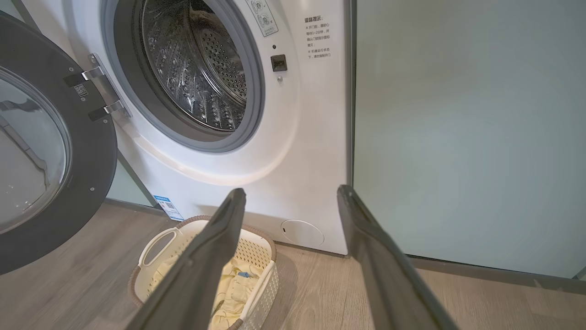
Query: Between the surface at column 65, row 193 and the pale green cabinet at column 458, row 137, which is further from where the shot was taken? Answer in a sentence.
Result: Between the pale green cabinet at column 458, row 137 and the surface at column 65, row 193, the one lying at greater depth is the surface at column 65, row 193.
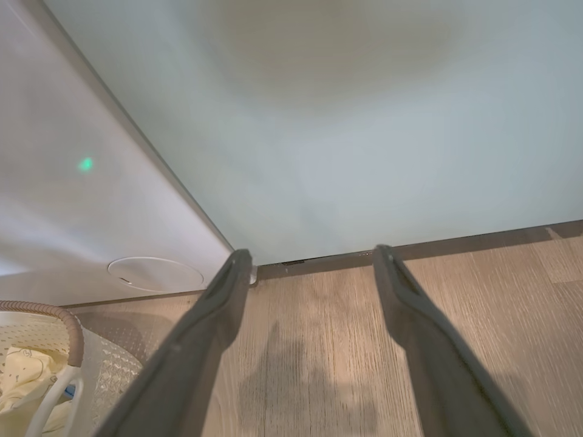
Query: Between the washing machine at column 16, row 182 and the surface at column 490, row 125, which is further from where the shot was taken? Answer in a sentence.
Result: Between the surface at column 490, row 125 and the washing machine at column 16, row 182, the one lying at greater depth is the washing machine at column 16, row 182.
